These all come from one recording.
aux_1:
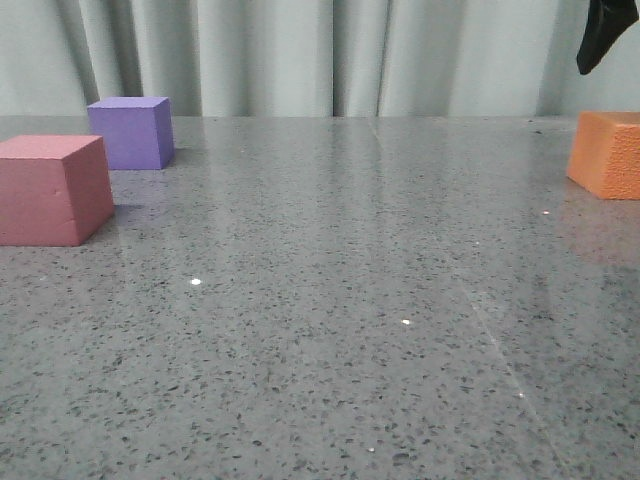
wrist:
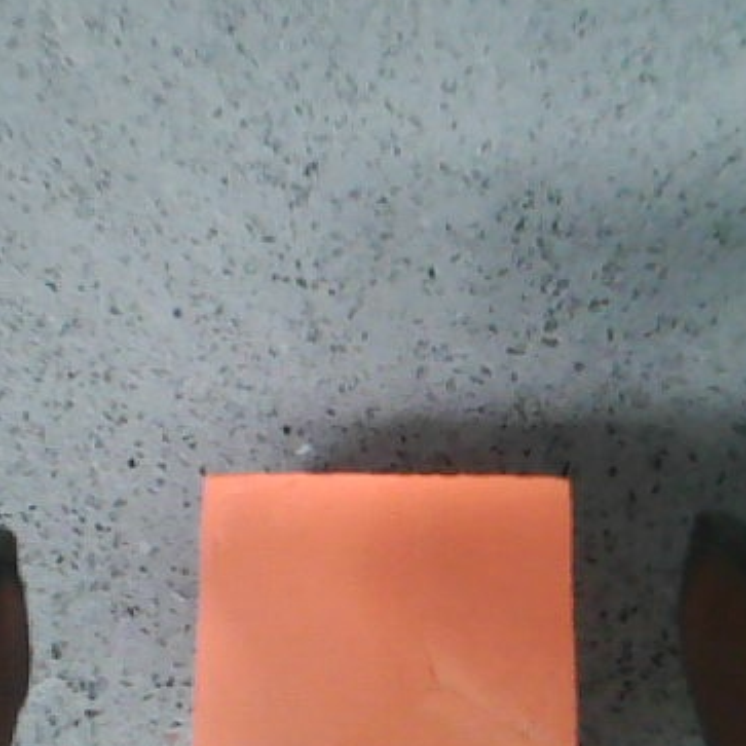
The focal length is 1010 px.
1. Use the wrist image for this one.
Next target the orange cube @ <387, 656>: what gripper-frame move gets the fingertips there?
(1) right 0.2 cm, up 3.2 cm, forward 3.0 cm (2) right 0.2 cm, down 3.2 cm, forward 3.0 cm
2
